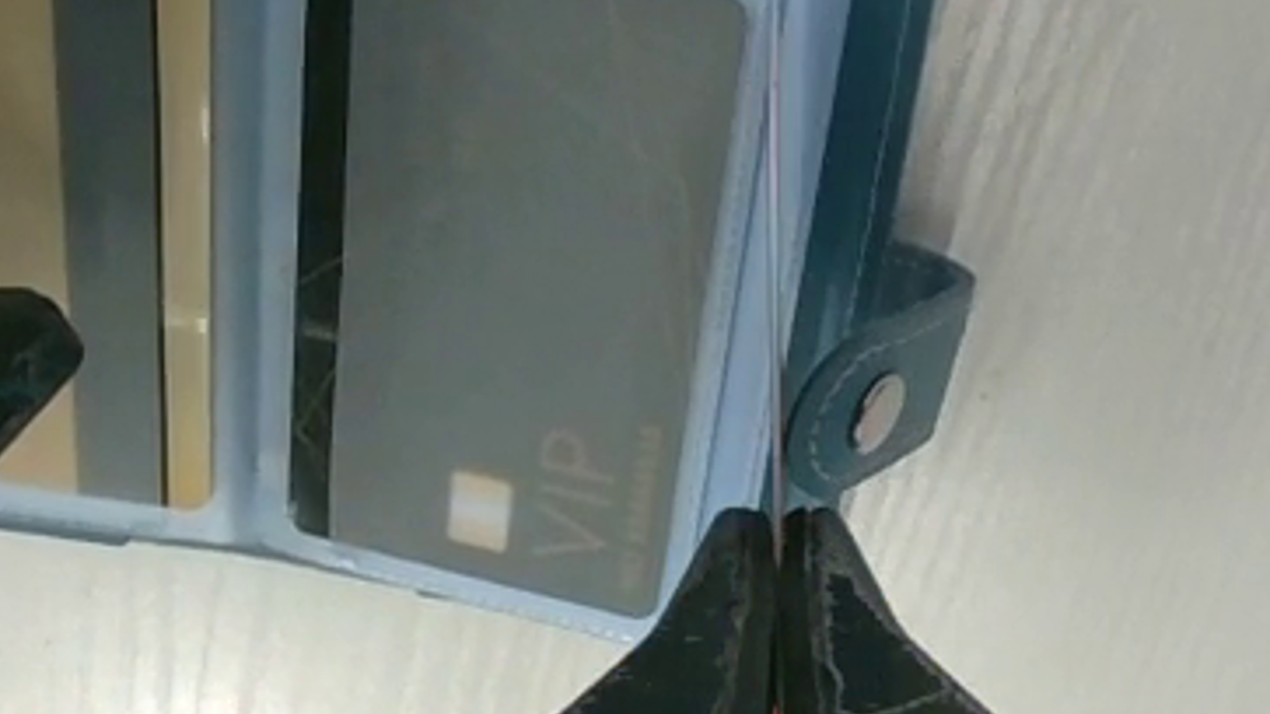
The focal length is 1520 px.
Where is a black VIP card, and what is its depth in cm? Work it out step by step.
Location: (519, 78)
Endpoints: (303, 250), (707, 285)
Apparent size = √((707 − 303)² + (285 − 250)²) = 406 px
Physical size ≈ 5.2 cm
Depth = focal length × physical size / apparent size = 1520 × 5.2 / 406 = 19.5 cm
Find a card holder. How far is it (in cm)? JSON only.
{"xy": [414, 117], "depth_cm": 18.6}
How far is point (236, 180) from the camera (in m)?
0.19
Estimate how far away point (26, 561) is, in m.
0.22
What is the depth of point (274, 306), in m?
0.20
